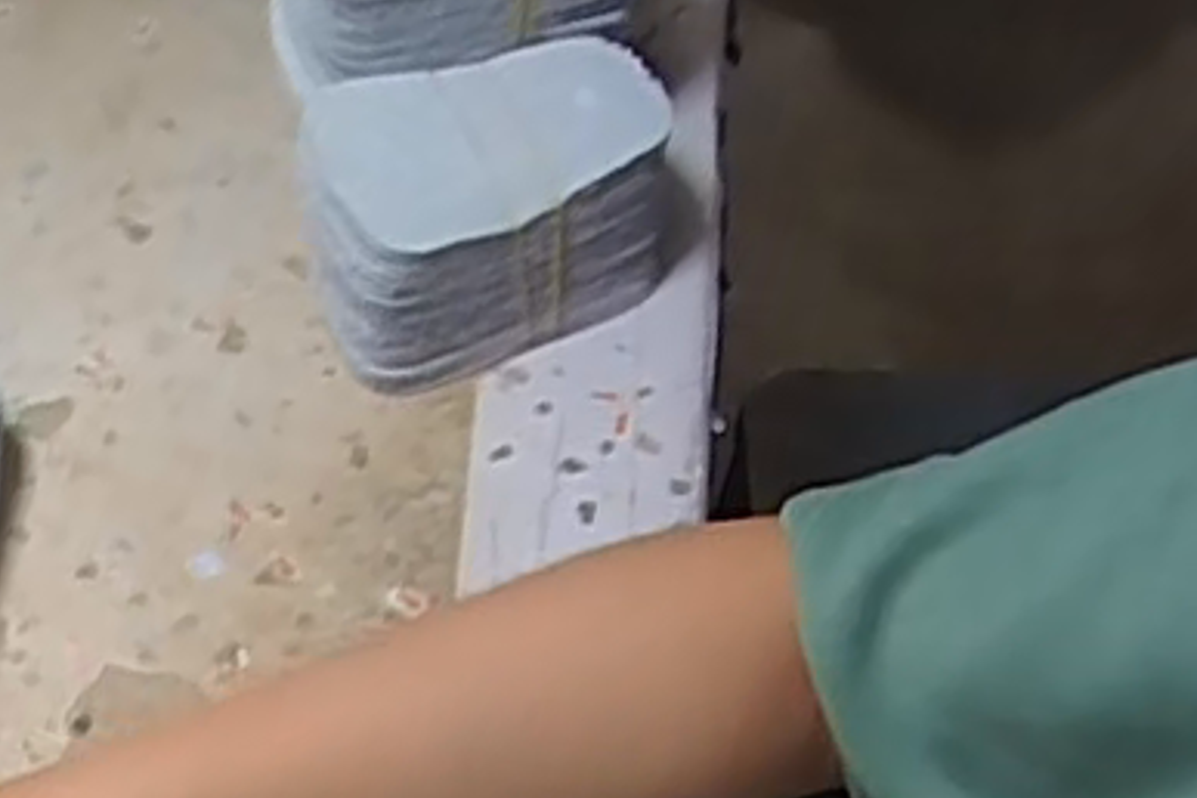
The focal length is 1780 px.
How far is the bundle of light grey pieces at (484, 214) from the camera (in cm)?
52.9
